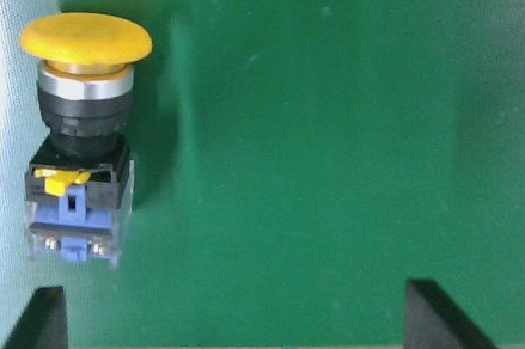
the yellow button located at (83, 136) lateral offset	4.4 cm to the left
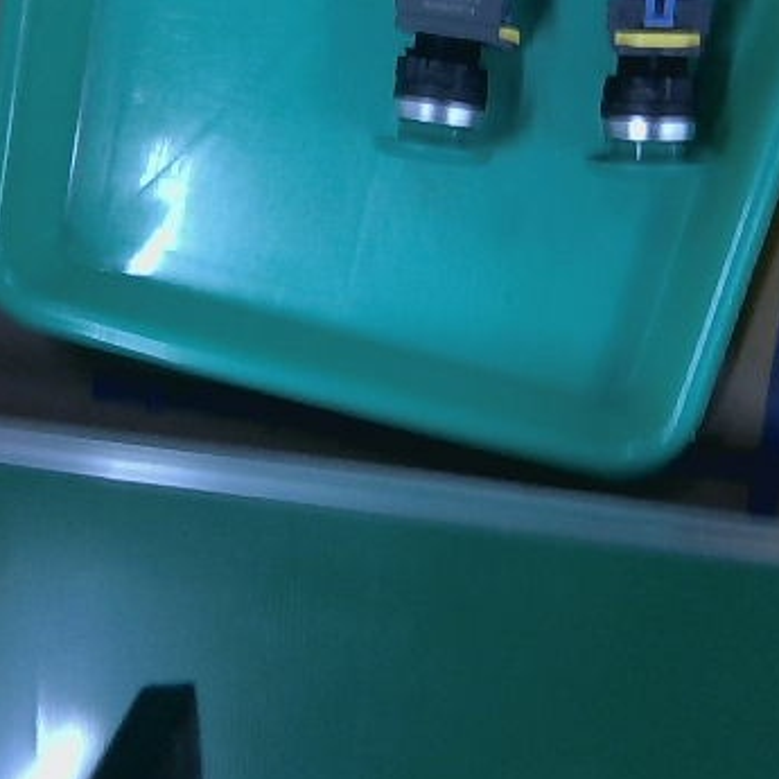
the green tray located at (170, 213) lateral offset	10.5 cm to the left
